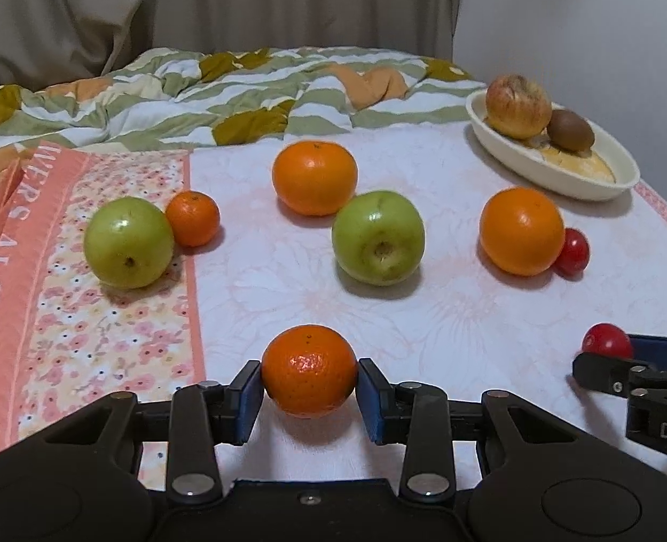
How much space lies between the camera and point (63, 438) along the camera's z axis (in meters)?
0.072

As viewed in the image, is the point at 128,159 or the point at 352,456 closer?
the point at 352,456

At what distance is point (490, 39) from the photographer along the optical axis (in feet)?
3.665

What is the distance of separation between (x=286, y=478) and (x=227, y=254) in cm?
14.4

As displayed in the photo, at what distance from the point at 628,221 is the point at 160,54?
4.251 ft

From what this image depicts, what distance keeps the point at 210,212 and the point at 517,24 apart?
1.228 metres

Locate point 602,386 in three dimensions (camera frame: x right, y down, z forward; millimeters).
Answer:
(133, 55, 157)

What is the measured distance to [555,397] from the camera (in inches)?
7.24

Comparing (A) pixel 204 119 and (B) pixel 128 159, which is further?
(A) pixel 204 119

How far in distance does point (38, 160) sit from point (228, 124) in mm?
461

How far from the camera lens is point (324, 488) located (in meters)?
0.062

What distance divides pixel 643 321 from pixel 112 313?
354 mm

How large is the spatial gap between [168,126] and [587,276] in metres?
0.775

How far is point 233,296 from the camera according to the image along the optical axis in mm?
222

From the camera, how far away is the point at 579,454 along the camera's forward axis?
6.3 cm

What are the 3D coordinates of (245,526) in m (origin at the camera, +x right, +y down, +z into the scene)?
(-0.013, 0.039, 0.051)

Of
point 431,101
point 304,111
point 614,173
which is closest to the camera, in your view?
point 614,173

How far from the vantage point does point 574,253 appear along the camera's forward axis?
23.6 cm

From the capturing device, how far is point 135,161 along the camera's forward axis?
0.344m

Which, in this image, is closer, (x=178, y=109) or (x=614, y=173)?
(x=614, y=173)

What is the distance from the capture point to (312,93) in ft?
2.569

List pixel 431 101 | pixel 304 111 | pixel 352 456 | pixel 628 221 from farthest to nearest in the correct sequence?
pixel 431 101 > pixel 304 111 > pixel 628 221 > pixel 352 456

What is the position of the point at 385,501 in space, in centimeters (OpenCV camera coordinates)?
(0.9, 3.8, 5.8)
